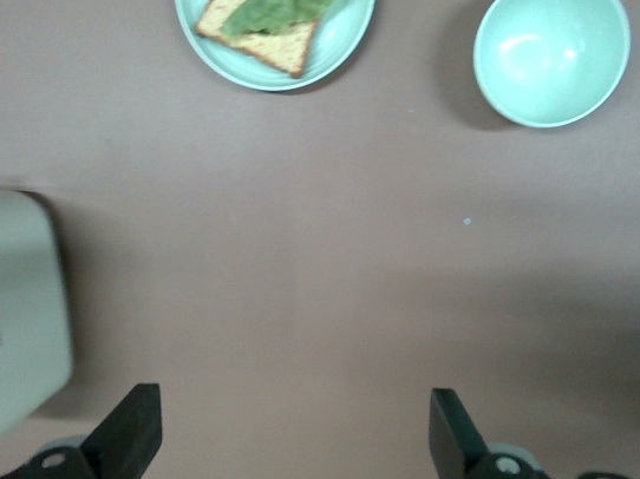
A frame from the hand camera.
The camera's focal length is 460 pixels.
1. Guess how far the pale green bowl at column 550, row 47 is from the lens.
17.6 inches
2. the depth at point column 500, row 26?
17.2 inches
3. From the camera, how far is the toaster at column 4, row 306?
17.5 inches
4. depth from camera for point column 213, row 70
19.2 inches
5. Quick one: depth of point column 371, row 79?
18.7 inches
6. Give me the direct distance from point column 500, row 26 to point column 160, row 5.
13.7 inches
